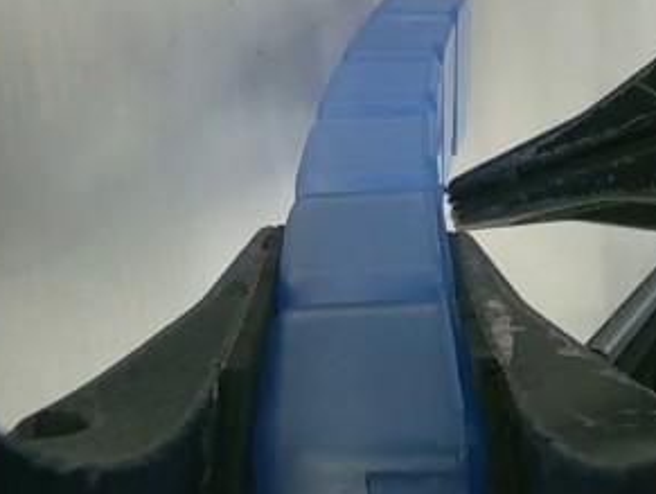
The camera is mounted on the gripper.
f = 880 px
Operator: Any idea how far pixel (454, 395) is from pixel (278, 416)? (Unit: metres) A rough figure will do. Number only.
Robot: 0.02
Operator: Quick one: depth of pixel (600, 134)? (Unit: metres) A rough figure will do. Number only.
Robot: 0.17
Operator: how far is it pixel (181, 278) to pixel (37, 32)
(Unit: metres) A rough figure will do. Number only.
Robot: 0.06
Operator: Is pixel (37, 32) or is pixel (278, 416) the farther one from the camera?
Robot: pixel (37, 32)
